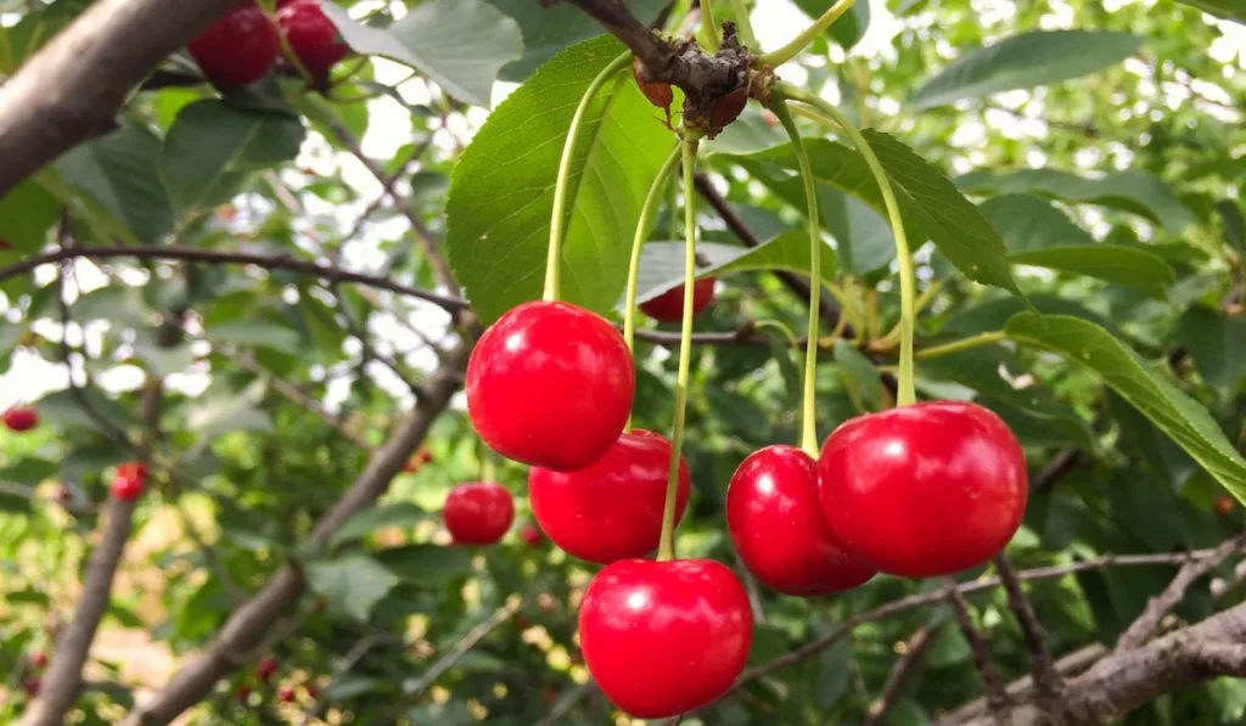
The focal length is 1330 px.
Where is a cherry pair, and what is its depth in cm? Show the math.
Location: (881, 499)
Edge pixels: (731, 533), (1023, 466)
Size in the image = √((1023 - 731)² + (533 - 466)²) = 300 px
Real size ≈ 3.5 cm
Depth = focal length × real size / size in the image = 1330 × 3.5 / 300 = 15.5 cm
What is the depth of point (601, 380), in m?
0.160
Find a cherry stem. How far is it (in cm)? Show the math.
Location: (684, 348)
Edge pixels: (666, 561), (695, 142)
Size in the image = √((695 - 666)² + (561 - 142)²) = 420 px
Real size ≈ 5.5 cm
Depth = focal length × real size / size in the image = 1330 × 5.5 / 420 = 17.4 cm
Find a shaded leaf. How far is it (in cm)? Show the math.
Location: (1027, 65)
Edge pixels: (915, 93), (1139, 38)
Size in the image = √((1139 - 915)² + (93 - 38)²) = 231 px
Real size ≈ 5.3 cm
Depth = focal length × real size / size in the image = 1330 × 5.3 / 231 = 30.5 cm
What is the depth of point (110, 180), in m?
0.270
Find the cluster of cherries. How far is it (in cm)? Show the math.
Location: (773, 500)
Edge pixels: (464, 484), (1006, 539)
Size in the image = √((1006 - 464)² + (539 - 484)²) = 545 px
Real size ≈ 6.6 cm
Depth = focal length × real size / size in the image = 1330 × 6.6 / 545 = 16.1 cm
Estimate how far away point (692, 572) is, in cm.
16.5
